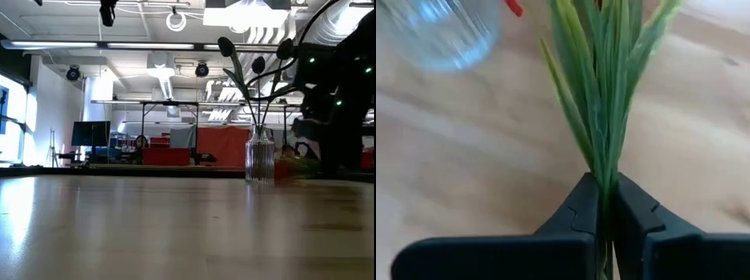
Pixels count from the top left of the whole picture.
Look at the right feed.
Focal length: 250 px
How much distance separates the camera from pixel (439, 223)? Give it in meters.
0.133 m
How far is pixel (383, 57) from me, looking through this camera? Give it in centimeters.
14.6 cm
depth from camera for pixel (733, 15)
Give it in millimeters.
143 mm
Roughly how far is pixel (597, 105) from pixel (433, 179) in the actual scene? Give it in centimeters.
9.8 cm
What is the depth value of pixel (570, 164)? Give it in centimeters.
13.4 cm
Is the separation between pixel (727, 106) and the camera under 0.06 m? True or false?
False
